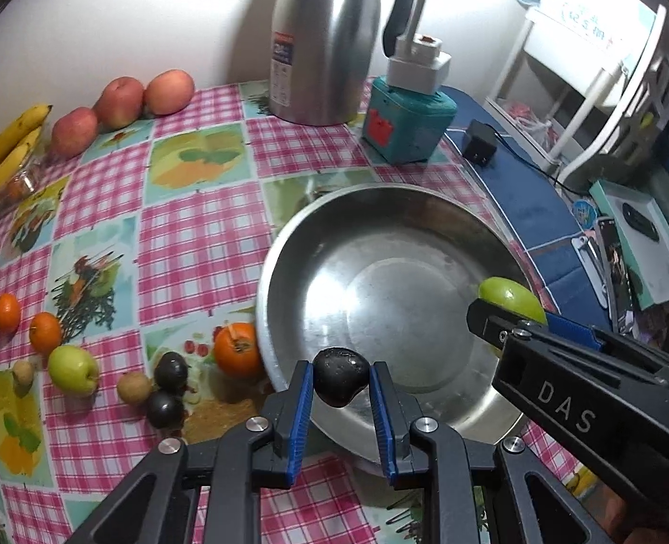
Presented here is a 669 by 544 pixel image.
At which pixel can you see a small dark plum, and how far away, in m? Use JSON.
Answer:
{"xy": [340, 383], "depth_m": 0.114}

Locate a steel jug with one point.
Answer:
(328, 38)

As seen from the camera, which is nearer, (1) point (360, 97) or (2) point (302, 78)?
(2) point (302, 78)

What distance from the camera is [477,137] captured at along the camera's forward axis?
32.4 centimetres

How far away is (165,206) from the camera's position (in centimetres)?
24.7

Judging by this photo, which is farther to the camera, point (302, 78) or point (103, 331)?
point (302, 78)

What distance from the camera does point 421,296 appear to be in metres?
0.238

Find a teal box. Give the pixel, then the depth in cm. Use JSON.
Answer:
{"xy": [406, 121], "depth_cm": 26.2}

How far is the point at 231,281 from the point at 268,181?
0.113m

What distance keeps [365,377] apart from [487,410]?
142 mm

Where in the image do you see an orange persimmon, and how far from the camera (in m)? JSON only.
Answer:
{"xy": [236, 348], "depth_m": 0.165}

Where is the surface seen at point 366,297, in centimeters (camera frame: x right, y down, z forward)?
(2.5, 2.0, 23.0)

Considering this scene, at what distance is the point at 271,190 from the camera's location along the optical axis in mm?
270

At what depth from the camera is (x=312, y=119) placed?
330 millimetres

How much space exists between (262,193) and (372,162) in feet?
0.424

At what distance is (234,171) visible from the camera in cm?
27.6

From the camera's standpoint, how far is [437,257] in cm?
25.9

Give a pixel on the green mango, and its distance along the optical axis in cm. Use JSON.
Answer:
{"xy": [511, 295], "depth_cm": 13.2}

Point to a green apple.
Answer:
[72,369]

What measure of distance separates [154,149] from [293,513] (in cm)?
38.9

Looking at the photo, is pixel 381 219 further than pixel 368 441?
Yes

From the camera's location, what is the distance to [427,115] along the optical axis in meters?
0.252

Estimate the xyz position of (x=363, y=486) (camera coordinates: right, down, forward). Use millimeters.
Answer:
(19, 142, 156)
